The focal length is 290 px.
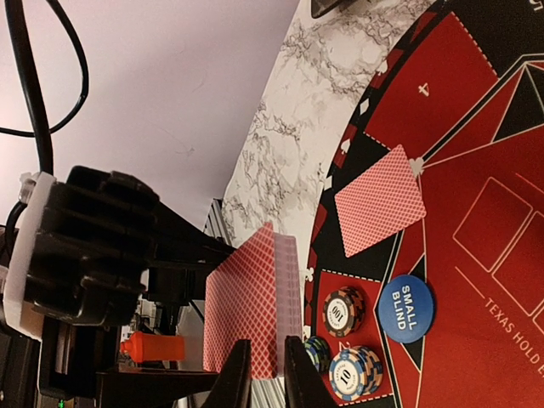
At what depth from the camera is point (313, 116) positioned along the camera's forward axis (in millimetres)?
339

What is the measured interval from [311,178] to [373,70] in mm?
136

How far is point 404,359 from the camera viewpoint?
0.559 feet

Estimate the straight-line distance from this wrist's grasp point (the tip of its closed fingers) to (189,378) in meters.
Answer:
0.05

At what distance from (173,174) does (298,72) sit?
359 mm

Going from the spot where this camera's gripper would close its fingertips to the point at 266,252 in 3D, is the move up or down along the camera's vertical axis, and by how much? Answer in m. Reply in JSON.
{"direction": "up", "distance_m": 0.031}

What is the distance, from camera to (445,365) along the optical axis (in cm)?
14.1

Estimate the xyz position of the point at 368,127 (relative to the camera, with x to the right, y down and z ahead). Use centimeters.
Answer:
(9.3, -6.6, 24.8)

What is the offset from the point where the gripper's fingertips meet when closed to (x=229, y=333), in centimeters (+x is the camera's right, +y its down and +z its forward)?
(-1.8, 1.3, 4.0)

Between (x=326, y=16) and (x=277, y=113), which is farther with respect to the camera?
(x=277, y=113)

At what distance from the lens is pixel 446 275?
0.16 meters

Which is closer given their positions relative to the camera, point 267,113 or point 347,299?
point 347,299

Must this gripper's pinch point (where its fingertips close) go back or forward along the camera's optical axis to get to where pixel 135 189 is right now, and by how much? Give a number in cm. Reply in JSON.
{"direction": "back", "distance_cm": 3.5}

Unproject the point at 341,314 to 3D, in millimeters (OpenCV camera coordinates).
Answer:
(62, 92, 222)

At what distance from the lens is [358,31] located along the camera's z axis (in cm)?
27.8

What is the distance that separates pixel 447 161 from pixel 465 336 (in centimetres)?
11.3

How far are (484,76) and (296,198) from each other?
24.2cm

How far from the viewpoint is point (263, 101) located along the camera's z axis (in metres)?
0.49

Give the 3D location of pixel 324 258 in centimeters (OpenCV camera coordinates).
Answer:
(5.7, 5.5, 27.7)

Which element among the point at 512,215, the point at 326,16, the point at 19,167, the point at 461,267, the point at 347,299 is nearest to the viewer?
the point at 512,215

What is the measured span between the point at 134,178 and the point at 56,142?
1.990 feet

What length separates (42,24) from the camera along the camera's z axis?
353mm

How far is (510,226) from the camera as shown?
0.12m

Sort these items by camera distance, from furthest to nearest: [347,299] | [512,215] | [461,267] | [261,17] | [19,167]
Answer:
[19,167]
[261,17]
[347,299]
[461,267]
[512,215]

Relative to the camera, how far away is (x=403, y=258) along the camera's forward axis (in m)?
0.19

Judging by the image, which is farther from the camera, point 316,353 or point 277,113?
point 277,113

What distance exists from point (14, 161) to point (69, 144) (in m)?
0.16
